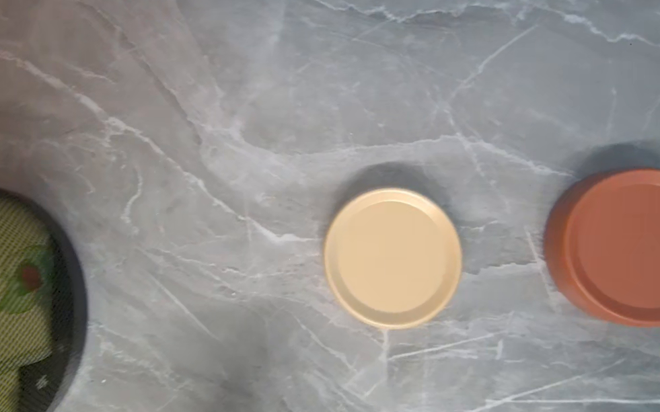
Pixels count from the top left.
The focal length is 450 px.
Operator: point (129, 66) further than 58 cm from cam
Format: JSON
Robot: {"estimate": false}
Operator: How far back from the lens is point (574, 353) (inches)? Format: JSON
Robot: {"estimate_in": 11.7}
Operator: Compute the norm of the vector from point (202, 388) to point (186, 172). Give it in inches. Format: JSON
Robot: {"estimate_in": 5.6}
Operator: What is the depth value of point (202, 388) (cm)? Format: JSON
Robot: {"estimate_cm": 30.1}
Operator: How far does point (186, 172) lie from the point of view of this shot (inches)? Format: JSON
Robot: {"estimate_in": 12.4}
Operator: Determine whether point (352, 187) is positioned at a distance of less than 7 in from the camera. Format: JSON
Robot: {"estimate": false}
